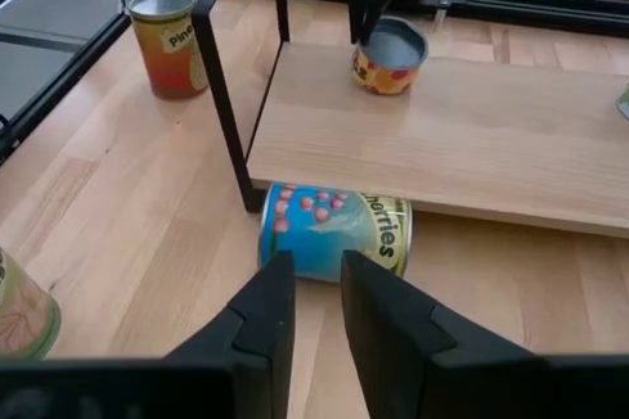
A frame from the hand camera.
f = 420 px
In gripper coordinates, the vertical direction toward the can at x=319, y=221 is down.
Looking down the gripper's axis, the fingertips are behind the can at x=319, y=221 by 16.2 centimeters.
